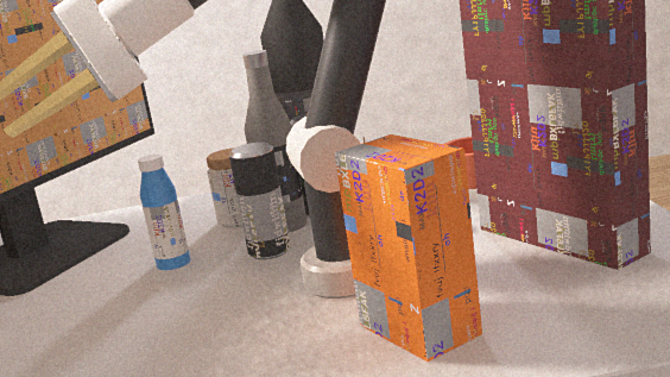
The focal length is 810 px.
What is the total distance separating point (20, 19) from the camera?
41.31 inches

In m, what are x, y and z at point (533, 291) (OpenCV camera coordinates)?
(0.192, 0.100, 0.790)

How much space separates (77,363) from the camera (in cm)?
77.9

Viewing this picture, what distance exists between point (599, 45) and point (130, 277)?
1.931ft

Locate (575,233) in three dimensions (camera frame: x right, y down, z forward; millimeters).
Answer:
(246, 46, 839)

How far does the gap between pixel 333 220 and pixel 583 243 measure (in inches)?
10.07

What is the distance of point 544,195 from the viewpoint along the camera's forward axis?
33.81 inches

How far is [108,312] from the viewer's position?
88.4 centimetres

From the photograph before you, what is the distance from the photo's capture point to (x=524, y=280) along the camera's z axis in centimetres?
81.7

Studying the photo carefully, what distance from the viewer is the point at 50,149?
1097 millimetres

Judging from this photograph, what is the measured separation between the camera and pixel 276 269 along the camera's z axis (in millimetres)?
932

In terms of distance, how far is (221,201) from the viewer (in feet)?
3.524

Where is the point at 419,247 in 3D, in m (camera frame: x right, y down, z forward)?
(0.069, 0.049, 0.664)

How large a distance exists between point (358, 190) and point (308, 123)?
0.439ft

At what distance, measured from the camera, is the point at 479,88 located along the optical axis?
89.0 centimetres
